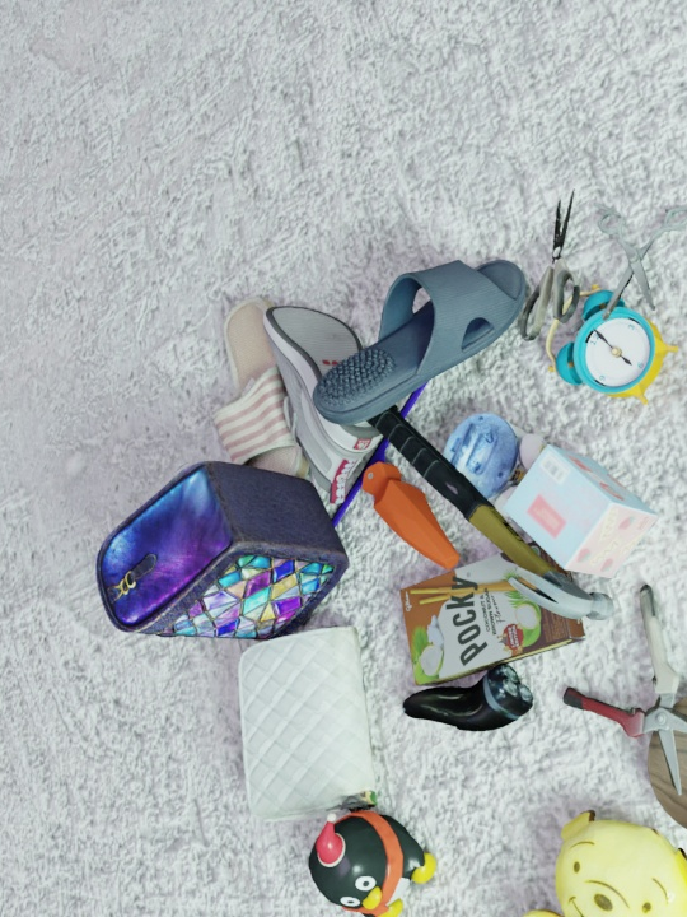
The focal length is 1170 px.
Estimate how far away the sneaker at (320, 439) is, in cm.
131.3
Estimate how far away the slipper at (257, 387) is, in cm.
138.5
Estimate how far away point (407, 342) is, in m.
1.125
